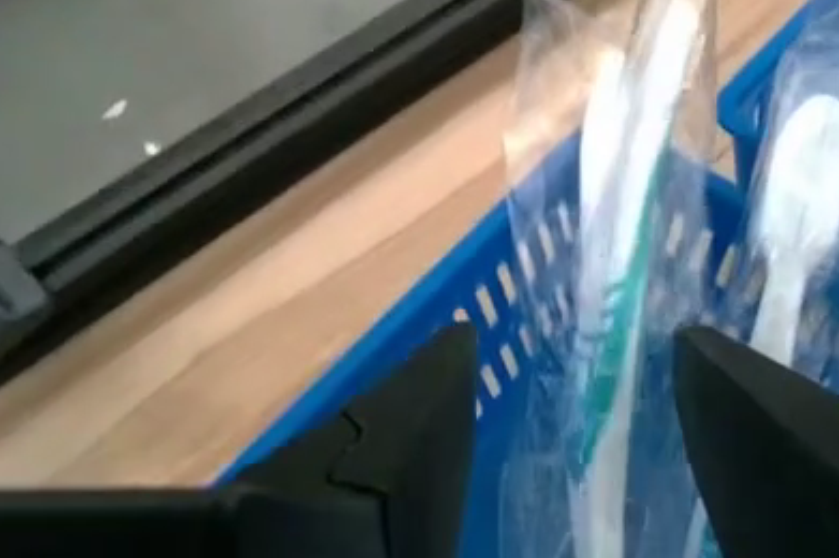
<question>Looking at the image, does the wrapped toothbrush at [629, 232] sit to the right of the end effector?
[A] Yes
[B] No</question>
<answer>[A] Yes</answer>
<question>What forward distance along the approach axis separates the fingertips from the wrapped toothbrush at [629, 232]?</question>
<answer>0.9in</answer>
